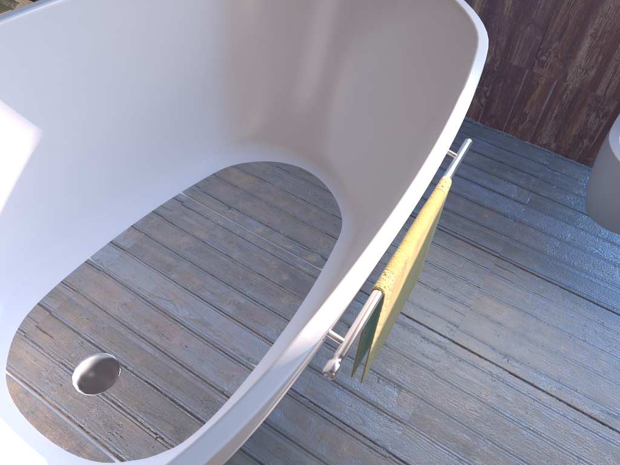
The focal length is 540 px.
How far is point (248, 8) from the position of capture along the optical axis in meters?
1.87

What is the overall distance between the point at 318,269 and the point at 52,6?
3.47 ft

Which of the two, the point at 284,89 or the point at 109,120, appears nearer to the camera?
the point at 109,120

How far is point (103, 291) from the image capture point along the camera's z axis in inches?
63.3

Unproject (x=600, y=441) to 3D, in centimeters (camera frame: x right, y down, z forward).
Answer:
(75, 54, 139)

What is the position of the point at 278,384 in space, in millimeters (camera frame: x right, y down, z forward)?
(-43, 210, 742)

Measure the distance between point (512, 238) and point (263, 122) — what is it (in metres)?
1.00

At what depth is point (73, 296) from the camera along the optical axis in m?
1.59

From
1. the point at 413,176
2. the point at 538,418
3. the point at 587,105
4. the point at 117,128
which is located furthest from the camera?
the point at 587,105

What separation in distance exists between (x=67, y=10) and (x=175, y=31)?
0.36m

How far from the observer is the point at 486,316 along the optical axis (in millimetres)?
1629

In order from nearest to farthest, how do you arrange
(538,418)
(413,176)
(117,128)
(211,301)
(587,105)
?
(413,176) → (538,418) → (211,301) → (117,128) → (587,105)

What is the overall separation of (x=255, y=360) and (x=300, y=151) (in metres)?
0.89

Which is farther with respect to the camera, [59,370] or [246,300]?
[246,300]

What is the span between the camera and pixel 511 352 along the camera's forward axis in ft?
5.09

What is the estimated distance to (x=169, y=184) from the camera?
6.24ft

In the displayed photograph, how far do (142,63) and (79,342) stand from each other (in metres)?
0.88

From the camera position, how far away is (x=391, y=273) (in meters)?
1.00

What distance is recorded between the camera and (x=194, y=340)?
1516 mm

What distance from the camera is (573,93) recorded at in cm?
201

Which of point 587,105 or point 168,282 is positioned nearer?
point 168,282

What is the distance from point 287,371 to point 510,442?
0.89 m

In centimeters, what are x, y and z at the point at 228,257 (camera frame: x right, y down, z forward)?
(-26, 8, 172)
